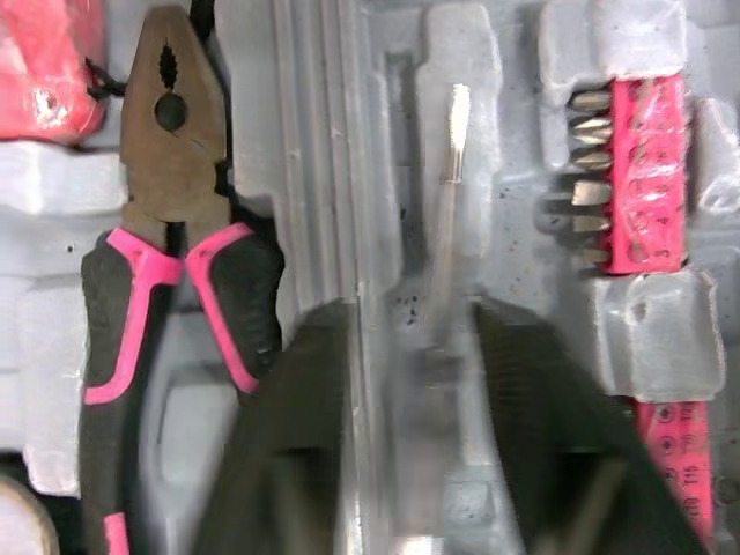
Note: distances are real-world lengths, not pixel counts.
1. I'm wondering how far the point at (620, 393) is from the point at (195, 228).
around 112 mm
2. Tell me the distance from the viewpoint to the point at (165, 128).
around 112 mm
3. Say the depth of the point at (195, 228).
around 112 mm
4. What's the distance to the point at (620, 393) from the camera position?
around 111 mm
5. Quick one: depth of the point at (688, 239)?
around 114 mm
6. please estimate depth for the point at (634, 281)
around 110 mm
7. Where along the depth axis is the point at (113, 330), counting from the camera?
around 109 mm
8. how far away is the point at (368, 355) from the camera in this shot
around 110 mm
